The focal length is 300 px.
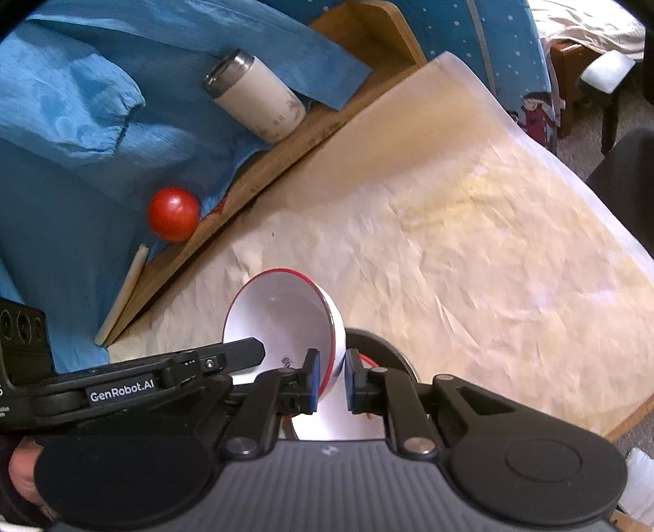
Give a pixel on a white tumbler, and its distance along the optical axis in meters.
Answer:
(258,98), 0.266 meters

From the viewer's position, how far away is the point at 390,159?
0.979 feet

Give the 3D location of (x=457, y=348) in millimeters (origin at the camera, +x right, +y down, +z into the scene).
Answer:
(95, 48, 214)

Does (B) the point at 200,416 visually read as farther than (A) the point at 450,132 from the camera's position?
No

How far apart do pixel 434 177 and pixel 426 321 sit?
142 mm

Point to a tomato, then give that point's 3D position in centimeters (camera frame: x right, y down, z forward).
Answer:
(174,213), at (-18.9, -8.7, 32.7)

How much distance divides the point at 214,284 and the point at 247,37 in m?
0.32

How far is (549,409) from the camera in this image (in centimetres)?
15.7

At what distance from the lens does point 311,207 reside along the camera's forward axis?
1.143 ft

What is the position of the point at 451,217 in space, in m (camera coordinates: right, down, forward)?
(0.106, -0.060, 0.251)

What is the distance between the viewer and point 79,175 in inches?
10.24

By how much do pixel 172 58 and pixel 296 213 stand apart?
242mm

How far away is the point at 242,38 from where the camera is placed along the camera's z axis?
0.23 metres

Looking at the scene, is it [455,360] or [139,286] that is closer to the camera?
[455,360]

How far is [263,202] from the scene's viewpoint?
37.2 centimetres

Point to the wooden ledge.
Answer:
(286, 156)

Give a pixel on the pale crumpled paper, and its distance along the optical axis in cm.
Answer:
[470, 229], 23.8 cm

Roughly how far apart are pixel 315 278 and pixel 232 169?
0.17 metres

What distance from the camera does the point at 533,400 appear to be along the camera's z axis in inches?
6.58

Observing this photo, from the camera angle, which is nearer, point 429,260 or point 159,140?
point 429,260

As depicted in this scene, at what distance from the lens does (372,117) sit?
27.6cm
